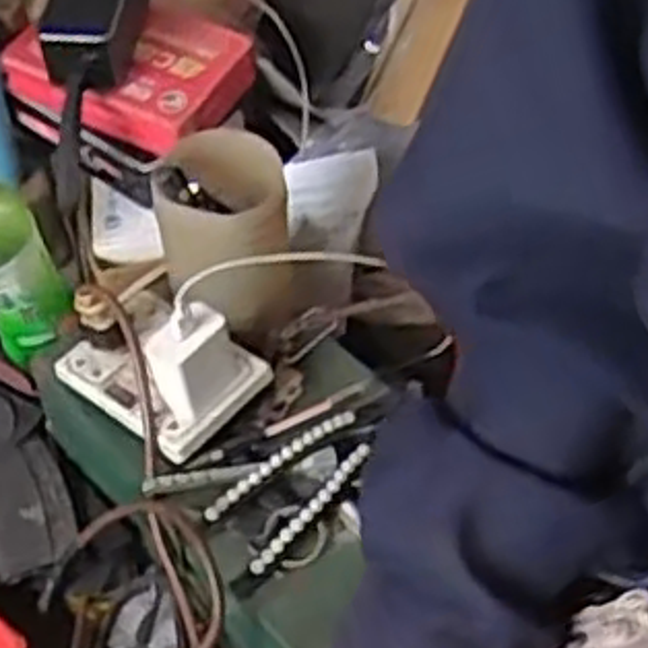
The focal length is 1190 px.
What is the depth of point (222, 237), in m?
0.71
